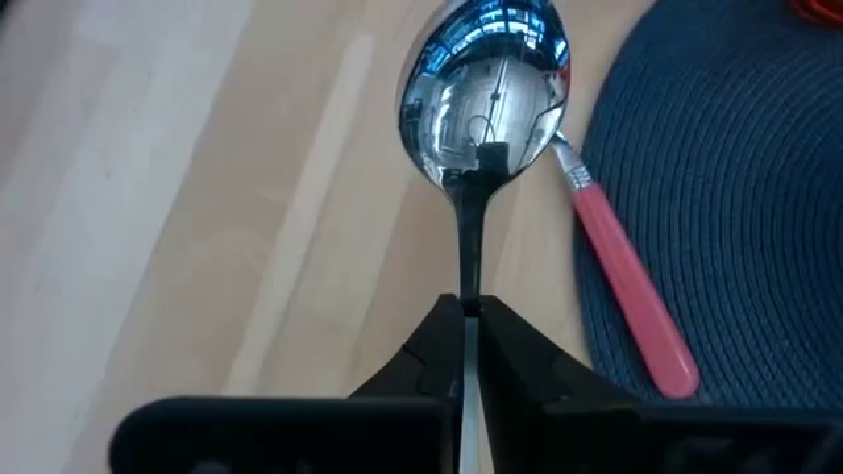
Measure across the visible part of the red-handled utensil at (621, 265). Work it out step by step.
Physical size ≈ 1.6 cm
Edges: (604, 274), (639, 258)
Size in the image = √((639 - 604)² + (274 - 258)²) = 38 px
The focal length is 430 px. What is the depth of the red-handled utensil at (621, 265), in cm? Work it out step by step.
Depth = focal length · physical size / size in the image = 430 · 1.6 / 38 = 18.1 cm
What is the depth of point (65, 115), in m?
0.181
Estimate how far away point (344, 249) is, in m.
0.182
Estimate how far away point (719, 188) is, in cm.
19.7
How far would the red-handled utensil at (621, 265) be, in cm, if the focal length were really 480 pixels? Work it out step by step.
Depth = focal length · physical size / size in the image = 480 · 1.6 / 38 = 20.2 cm
